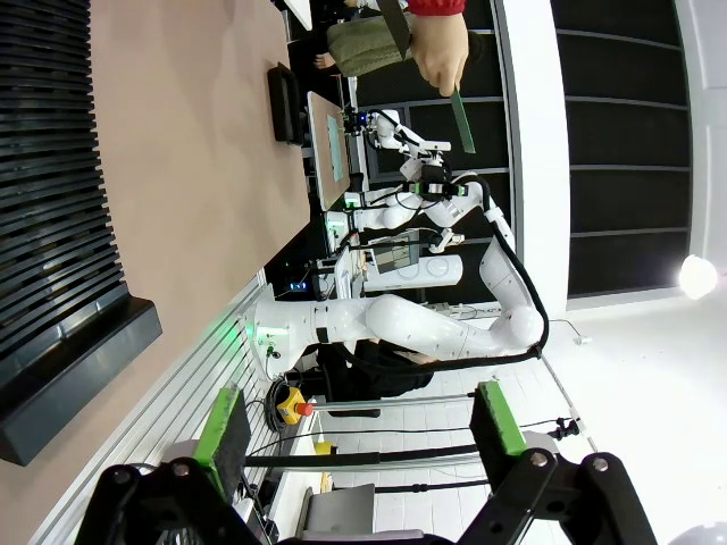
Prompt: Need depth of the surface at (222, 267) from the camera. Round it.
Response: Roughly 55 cm

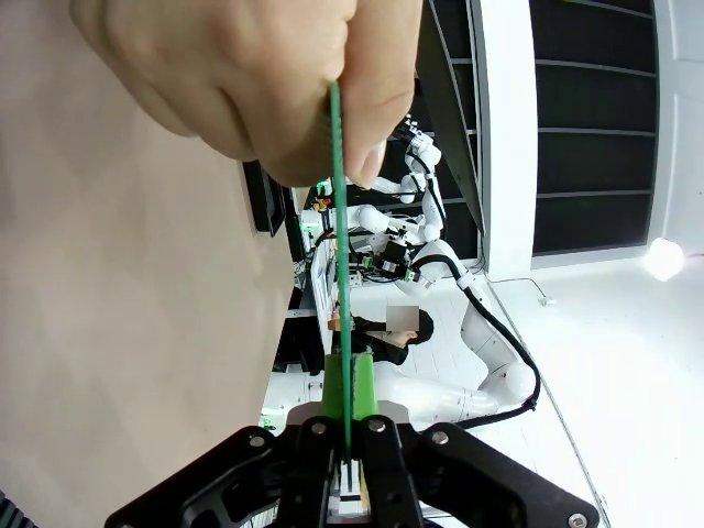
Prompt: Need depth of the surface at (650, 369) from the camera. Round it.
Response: Roughly 314 cm

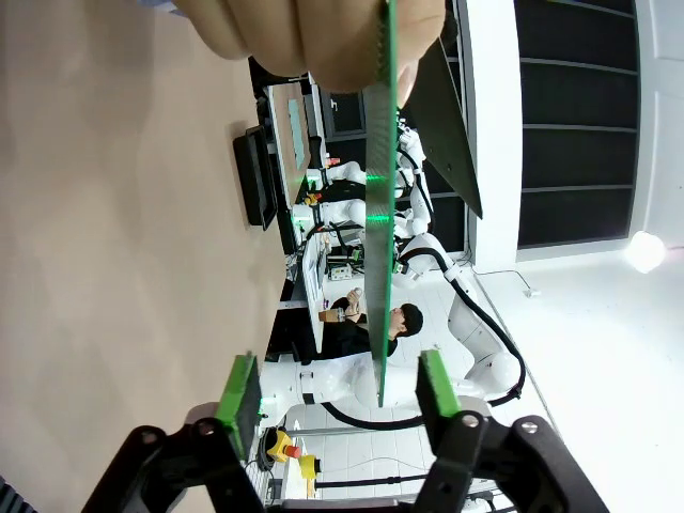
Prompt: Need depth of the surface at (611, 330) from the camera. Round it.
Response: Roughly 355 cm

